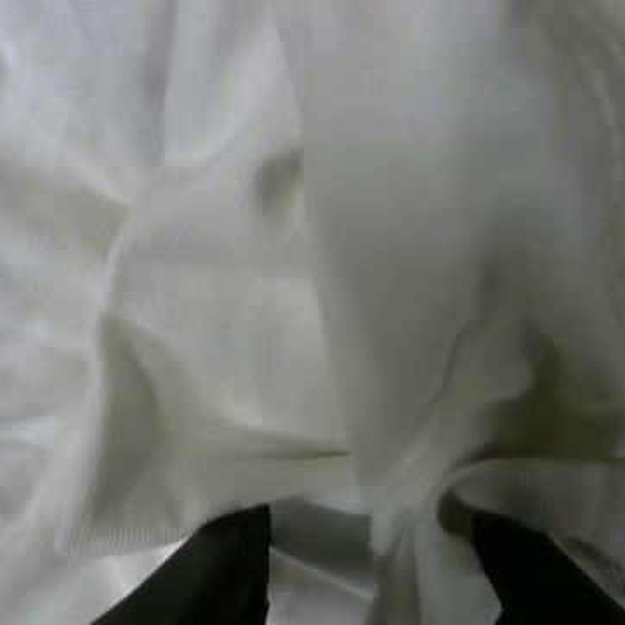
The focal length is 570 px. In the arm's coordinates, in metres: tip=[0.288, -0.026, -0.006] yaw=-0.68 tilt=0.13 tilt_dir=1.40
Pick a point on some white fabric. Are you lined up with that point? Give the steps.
White fabric: pixel (263, 250)
Going straight down, the gripper lands at: (370, 498)
Offset right in the image: about -0.018 m
Offset up in the image: about 0.043 m
Image right, in the arm's axes = (cos(yaw), sin(yaw)) = (cos(-0.68), sin(-0.68)) = (0.778, -0.629)
Image up, in the arm's axes = (-sin(yaw), cos(yaw)) = (0.629, 0.778)
Move = offset right * image right + offset up * image up = -0.018 * (0.778, -0.629) + 0.043 * (0.629, 0.778) = (0.013, 0.045) m
New position = tip + move = (0.288, -0.026) + (0.013, 0.045) = (0.301, 0.019) m
Distance to move = sqrt(0.013^2 + 0.045^2) = 0.047 m
Lined up (within 0.02 m)? 0.047 >= 0.02, so no
